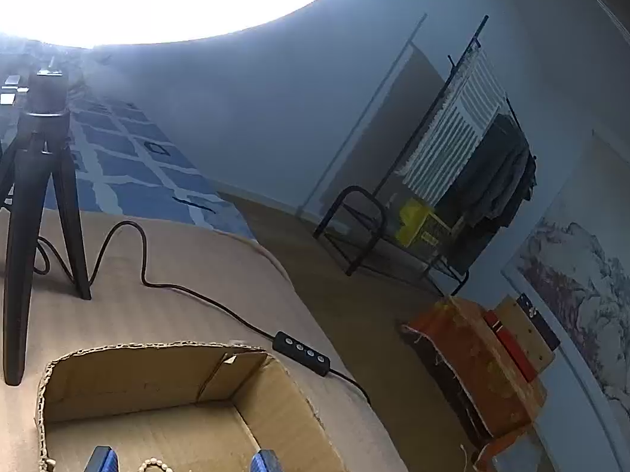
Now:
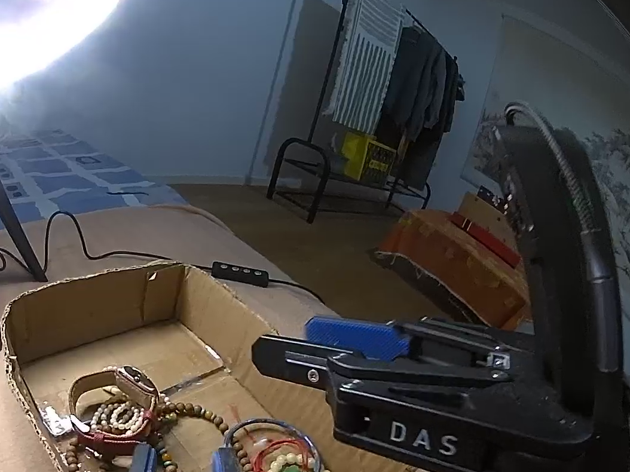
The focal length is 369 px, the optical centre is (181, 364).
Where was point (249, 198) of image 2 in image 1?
[295, 230]
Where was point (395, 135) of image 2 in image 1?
[455, 214]
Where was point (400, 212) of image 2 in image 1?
[434, 290]
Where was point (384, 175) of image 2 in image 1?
[431, 250]
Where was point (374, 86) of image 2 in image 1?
[453, 162]
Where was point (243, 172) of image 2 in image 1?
[297, 202]
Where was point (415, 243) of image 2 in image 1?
[444, 330]
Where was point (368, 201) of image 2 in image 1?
[406, 268]
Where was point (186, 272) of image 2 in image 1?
[266, 363]
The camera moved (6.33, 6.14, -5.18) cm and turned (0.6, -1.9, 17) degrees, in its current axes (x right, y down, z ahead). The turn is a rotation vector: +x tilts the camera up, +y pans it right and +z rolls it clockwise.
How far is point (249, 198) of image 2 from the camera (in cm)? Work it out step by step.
Match in image 1: (295, 230)
Lens distortion: too large to triangulate
Depth: about 174.5 cm
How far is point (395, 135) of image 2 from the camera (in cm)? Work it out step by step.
Match in image 1: (455, 214)
Lens distortion: too large to triangulate
Depth: about 165.8 cm
